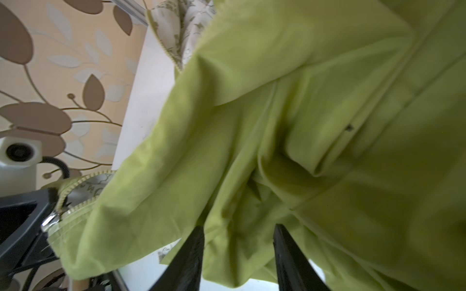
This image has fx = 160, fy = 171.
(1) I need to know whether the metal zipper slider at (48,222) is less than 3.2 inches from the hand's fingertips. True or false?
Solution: false
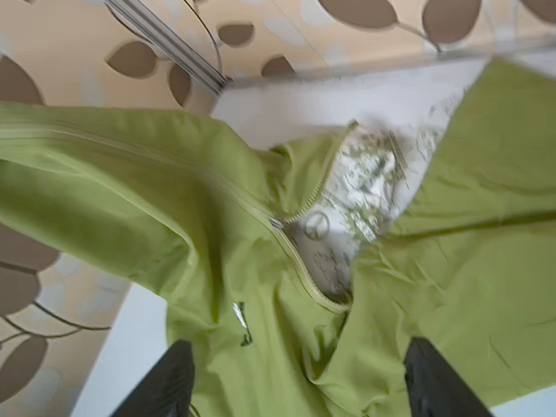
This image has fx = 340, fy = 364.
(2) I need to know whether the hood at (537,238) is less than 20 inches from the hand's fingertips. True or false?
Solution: true
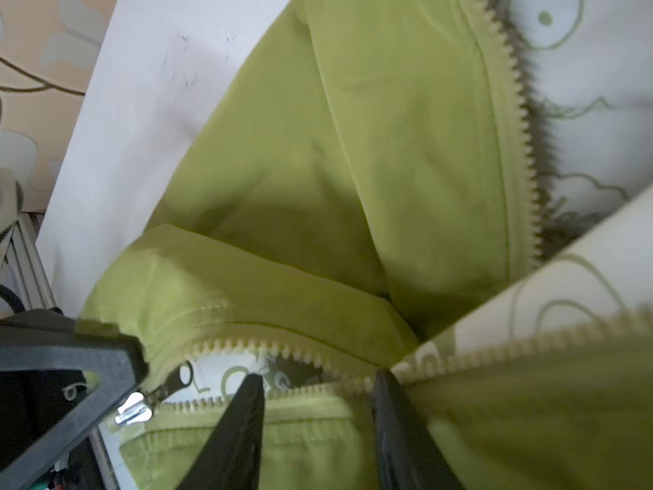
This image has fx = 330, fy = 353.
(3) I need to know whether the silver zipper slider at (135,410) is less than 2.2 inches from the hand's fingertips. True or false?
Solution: false
